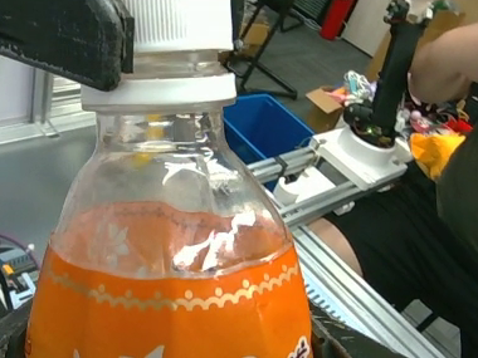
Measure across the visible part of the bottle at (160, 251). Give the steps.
Actual size ≈ 4.8 cm
Edge pixels: (48, 251), (294, 251)
Size in pixels = 294 − 48 = 246 px
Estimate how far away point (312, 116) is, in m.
2.678
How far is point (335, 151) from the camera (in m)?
0.967
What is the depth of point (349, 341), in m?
0.095
